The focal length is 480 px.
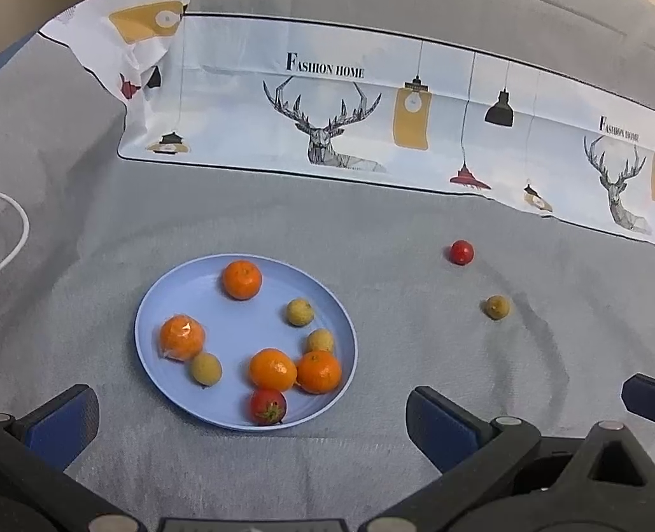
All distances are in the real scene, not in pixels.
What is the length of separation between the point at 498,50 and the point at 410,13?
0.556 feet

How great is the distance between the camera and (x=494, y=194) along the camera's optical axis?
0.747 metres

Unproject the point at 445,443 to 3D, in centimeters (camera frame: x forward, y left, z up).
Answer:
(11.7, -3.2, -4.6)

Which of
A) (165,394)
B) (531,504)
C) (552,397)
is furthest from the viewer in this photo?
(552,397)

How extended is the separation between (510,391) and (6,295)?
1.530 feet

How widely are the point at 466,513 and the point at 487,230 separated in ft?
2.091

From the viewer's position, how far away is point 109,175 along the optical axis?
53.6 centimetres

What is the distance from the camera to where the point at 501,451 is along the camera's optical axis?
8.6 cm

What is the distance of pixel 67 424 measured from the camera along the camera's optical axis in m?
0.105

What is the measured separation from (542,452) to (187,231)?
0.484m

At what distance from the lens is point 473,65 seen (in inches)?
28.79

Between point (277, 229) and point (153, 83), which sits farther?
point (153, 83)

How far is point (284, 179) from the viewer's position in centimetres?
64.5

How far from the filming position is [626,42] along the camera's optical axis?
2.389 feet

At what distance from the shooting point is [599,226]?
0.772 meters

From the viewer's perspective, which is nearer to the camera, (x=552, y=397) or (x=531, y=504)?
(x=531, y=504)

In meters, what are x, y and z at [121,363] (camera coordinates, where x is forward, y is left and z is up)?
(0.370, 0.173, -0.083)

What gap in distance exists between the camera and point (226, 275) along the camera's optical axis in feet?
1.480

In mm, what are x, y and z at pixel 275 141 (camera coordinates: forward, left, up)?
(712, 77, 192)

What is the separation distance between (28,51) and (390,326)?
0.510 metres

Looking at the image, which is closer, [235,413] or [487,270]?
[235,413]

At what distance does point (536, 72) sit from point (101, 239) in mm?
751

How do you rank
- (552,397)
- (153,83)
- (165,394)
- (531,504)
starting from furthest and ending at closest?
(153,83) → (552,397) → (165,394) → (531,504)
